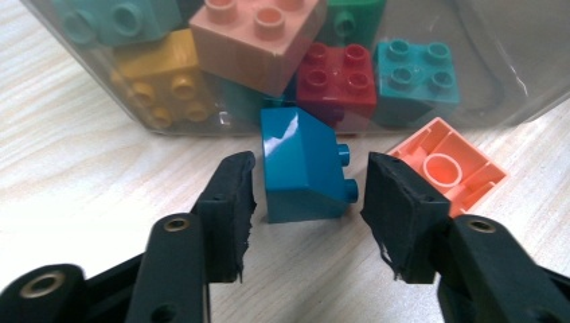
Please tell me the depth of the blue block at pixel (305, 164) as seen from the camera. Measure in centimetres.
About 9.2 centimetres from the camera.
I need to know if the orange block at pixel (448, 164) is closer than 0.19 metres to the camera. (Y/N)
Y
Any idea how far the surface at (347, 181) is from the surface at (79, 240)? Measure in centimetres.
Roughly 10.4 centimetres.
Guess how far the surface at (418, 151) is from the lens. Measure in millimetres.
About 106 millimetres from the camera.
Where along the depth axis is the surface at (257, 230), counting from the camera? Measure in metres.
It's about 0.113 metres away.
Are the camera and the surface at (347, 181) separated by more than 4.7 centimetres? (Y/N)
Y
